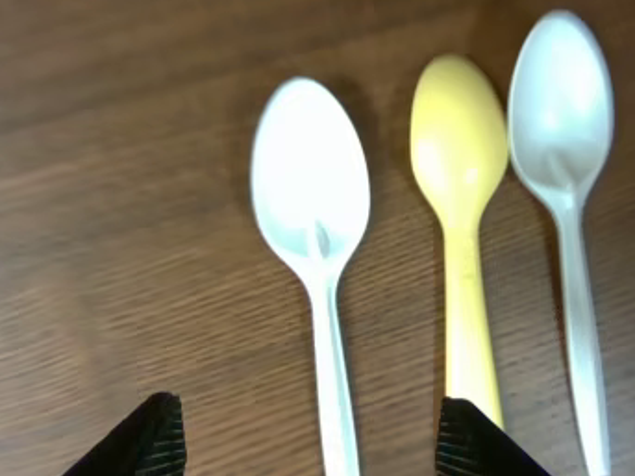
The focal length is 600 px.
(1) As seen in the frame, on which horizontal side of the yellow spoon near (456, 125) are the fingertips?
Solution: Left.
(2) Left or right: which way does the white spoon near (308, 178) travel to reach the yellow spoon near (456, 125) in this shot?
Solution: Right.
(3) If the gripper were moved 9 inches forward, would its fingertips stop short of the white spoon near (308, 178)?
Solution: No.
